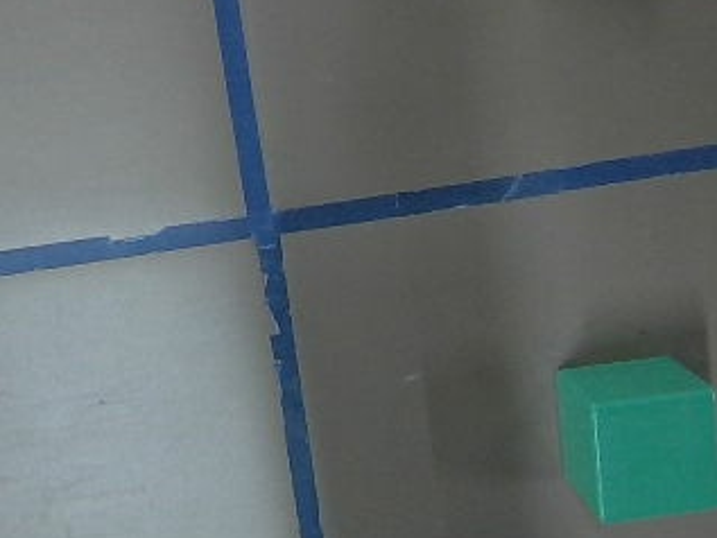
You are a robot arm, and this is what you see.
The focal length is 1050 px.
- Give me the depth of the spot at pixel (575, 179).
- approx. 44.0 cm
- Looking at this photo, what's the depth of the spot at pixel (548, 50)?
- approx. 42.8 cm
- What's the straight distance from the spot at pixel (548, 50) over to the spot at pixel (374, 206)?
- approx. 9.4 cm
- camera to the spot at pixel (374, 206) distance pls
- approx. 43.3 cm
- How far would I have to move to get from the spot at pixel (575, 179) to the spot at pixel (546, 213) in a straight line?
- approx. 1.8 cm
- How far into the scene is the spot at pixel (50, 482), counting from the camera?
- approx. 44.2 cm
